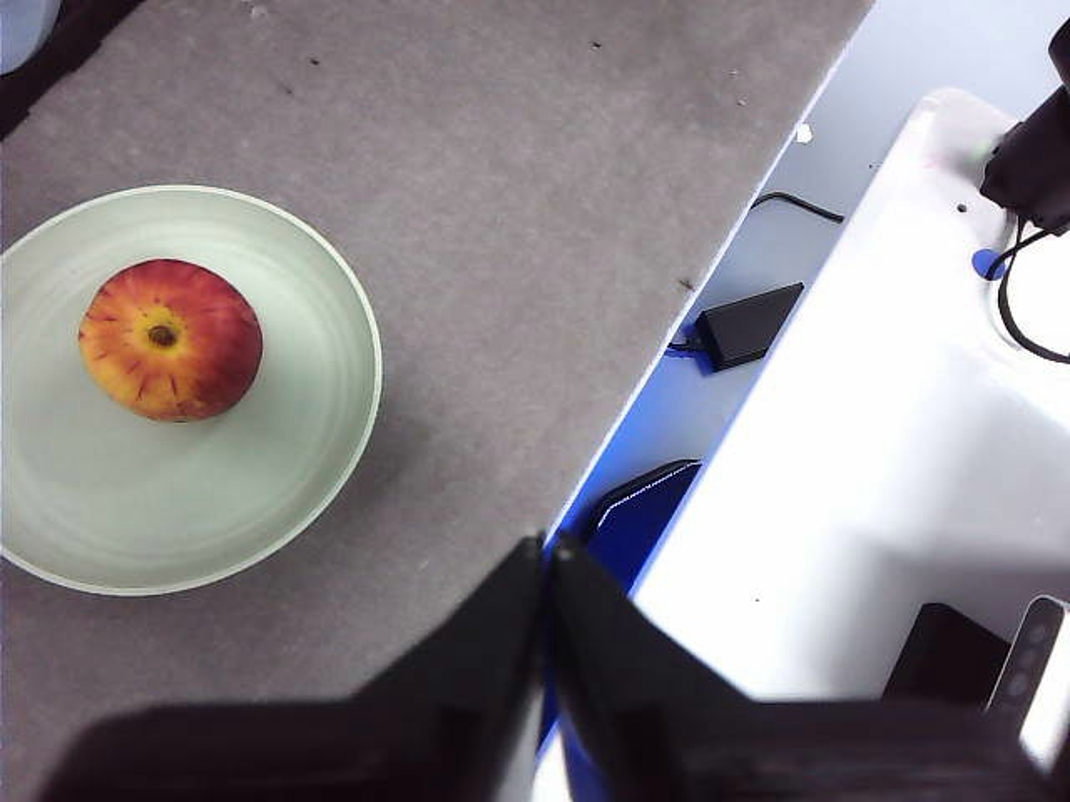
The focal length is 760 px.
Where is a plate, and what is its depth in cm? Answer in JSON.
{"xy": [124, 505], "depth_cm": 35.8}
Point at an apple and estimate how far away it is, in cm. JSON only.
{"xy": [169, 335], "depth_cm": 33.1}
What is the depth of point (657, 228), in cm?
42.7
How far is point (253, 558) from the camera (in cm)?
34.5
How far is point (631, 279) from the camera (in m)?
0.417
